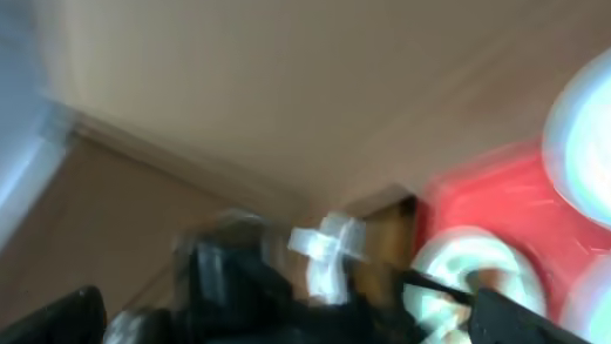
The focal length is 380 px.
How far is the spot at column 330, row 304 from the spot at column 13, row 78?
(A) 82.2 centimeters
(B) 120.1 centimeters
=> (B) 120.1 centimeters
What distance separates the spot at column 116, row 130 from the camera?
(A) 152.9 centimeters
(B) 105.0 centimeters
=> (B) 105.0 centimeters
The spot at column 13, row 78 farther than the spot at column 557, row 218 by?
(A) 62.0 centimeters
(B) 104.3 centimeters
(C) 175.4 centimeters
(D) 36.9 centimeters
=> (A) 62.0 centimeters
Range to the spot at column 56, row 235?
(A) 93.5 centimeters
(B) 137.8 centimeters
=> (A) 93.5 centimeters
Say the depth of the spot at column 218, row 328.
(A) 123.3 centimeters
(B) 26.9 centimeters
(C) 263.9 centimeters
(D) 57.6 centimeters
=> (B) 26.9 centimeters
